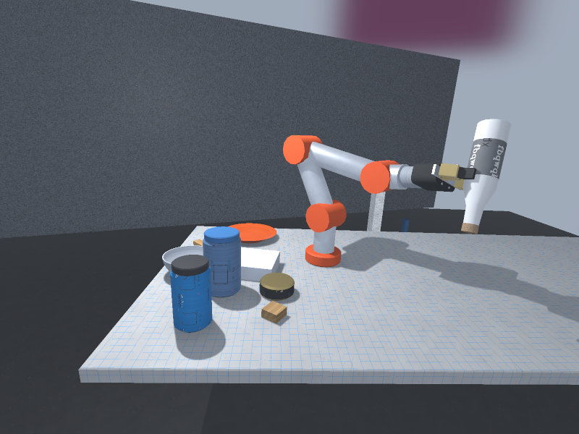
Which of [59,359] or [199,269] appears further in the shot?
[59,359]

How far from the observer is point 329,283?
2.646ft

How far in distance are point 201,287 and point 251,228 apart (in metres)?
0.621

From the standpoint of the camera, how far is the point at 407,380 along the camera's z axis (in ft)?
1.729

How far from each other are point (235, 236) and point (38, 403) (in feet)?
4.958

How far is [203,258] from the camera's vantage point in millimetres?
599

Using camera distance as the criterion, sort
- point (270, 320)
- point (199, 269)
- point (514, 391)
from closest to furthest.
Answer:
point (199, 269) < point (270, 320) < point (514, 391)

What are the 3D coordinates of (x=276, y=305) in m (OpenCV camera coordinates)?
(-0.028, 0.193, 0.659)

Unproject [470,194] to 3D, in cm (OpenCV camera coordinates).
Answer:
(37.0, -4.6, 61.9)

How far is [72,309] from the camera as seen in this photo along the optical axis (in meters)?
2.126

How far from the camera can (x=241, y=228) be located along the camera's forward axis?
117.6cm

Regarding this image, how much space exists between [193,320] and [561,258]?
1229 millimetres

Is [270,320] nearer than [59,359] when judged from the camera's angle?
Yes

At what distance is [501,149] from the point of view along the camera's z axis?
1.980 feet

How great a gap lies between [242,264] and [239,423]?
3.207ft

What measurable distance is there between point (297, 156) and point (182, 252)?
43.0 centimetres

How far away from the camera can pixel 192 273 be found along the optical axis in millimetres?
557

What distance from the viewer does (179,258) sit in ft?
1.950

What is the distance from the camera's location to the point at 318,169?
898mm

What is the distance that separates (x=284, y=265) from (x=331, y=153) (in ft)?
1.160

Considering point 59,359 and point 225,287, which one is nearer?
point 225,287

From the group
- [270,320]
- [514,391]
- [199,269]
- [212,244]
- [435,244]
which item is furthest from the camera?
[514,391]

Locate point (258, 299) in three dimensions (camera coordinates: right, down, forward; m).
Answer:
(-0.073, 0.196, 0.716)
